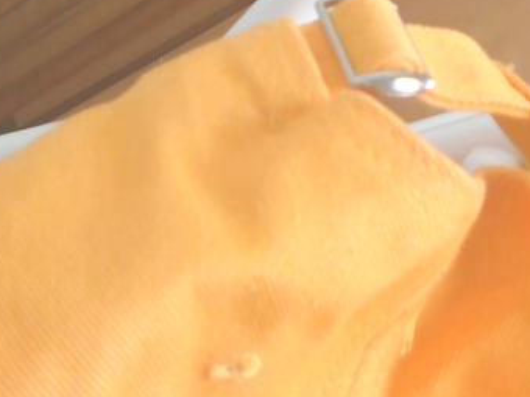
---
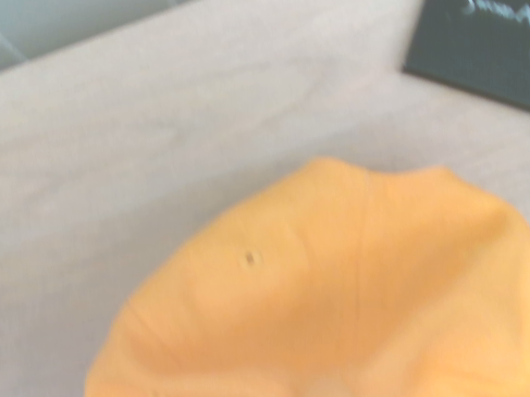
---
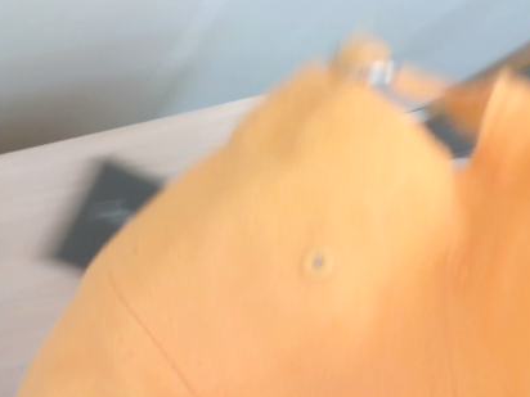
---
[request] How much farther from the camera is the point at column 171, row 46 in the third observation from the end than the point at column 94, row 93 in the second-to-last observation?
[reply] 5.1 feet
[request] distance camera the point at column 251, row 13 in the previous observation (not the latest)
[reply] 0.9 feet
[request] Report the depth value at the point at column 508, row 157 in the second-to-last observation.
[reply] 0.9 feet
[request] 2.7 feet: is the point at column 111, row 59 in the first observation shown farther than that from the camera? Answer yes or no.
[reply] yes
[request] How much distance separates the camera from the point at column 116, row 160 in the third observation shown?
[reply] 1.4 feet
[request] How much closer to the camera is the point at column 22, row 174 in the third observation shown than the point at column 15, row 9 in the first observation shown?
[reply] 5.2 feet
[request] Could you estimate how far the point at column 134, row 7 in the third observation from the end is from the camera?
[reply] 6.1 feet
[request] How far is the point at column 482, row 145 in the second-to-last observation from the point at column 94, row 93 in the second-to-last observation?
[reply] 0.5 feet
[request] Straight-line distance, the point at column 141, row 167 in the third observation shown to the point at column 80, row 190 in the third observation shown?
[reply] 0.1 feet
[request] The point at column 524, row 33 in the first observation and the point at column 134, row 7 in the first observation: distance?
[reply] 2.5 feet
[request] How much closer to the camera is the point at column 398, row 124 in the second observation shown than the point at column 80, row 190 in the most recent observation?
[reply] 0.5 feet
